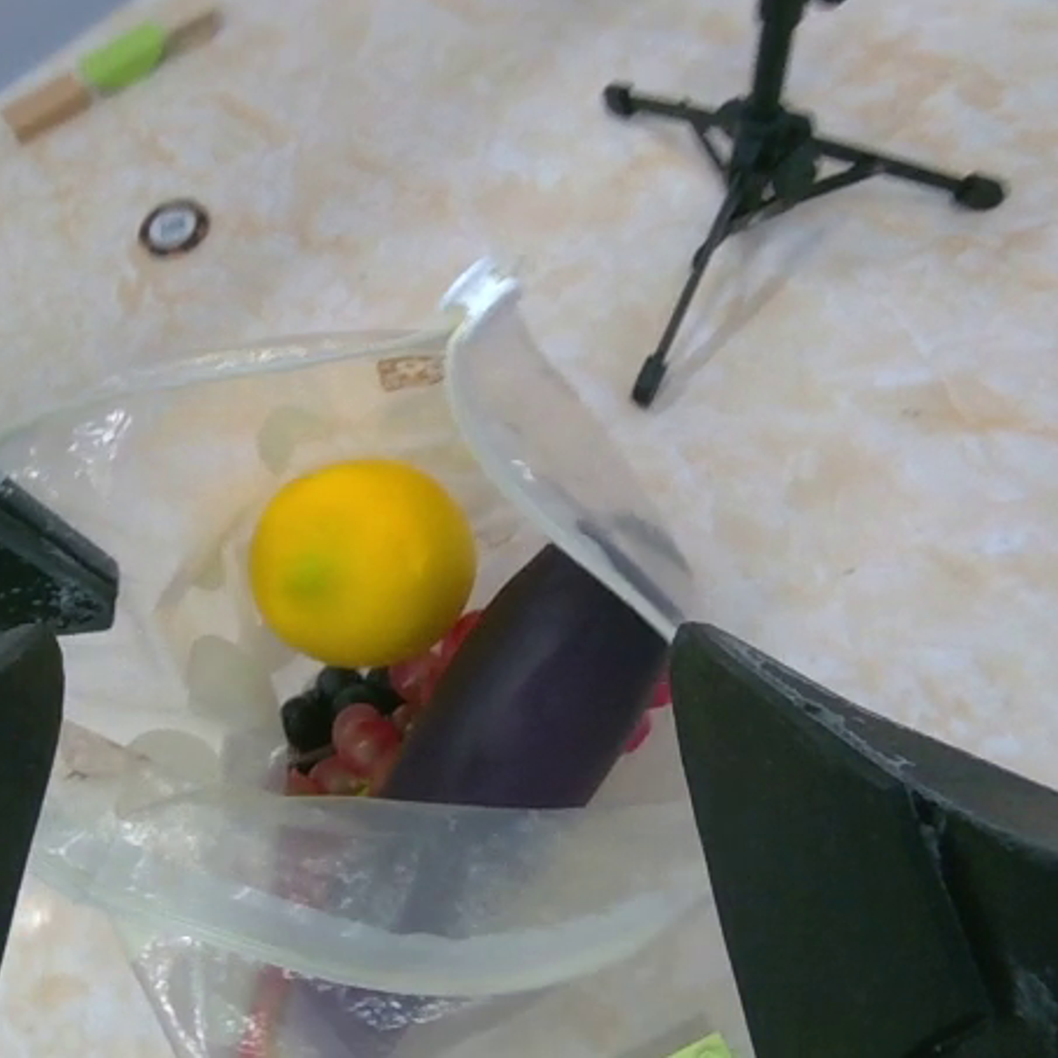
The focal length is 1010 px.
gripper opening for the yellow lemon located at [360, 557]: 6 cm.
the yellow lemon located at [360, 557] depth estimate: 28 cm.
